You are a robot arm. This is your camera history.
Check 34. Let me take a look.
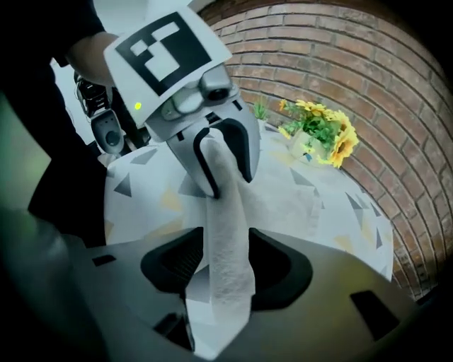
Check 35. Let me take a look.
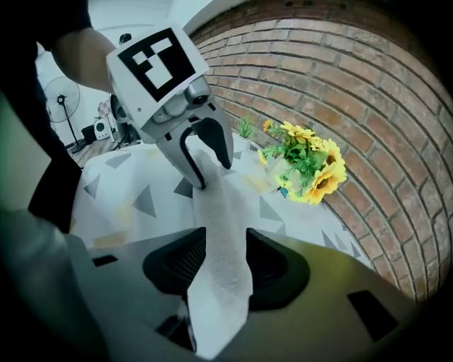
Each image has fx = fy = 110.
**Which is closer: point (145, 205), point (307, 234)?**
Point (145, 205).

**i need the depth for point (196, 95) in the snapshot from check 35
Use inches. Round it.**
3 inches.

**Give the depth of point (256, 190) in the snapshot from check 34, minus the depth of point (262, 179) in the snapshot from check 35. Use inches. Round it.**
-4 inches.

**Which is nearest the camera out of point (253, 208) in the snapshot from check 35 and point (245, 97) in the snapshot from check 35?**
Point (253, 208) in the snapshot from check 35.

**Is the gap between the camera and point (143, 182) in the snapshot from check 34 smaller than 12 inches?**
Yes.

